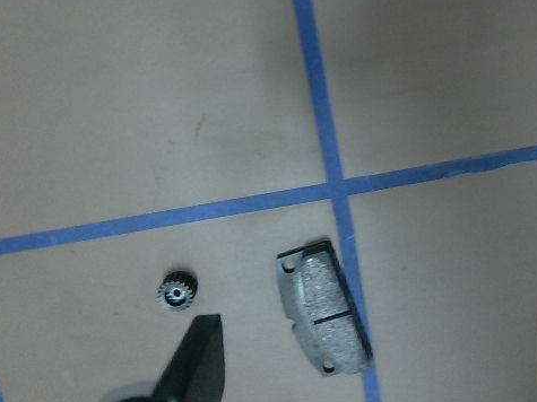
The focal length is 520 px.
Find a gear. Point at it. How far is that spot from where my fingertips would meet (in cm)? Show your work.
Where the fingertips would meet: at (379, 323), depth ≈ 16.0 cm
Gear: at (179, 288), depth ≈ 31.2 cm
Ahead = object depth - fingertip depth = 31.2 - 16.0 = 15.2 cm
Right of the fingertips ≈ -10.7 cm
Down from the fingertips ≈ 3.4 cm
Distance = sqrt(ahead^2 + right^2 + down^2) = sqrt(15.2^2 + (-10.7)^2 + 3.4^2) = 18.9 cm
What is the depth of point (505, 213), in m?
0.313
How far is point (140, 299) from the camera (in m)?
0.323
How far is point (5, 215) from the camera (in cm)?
30.7
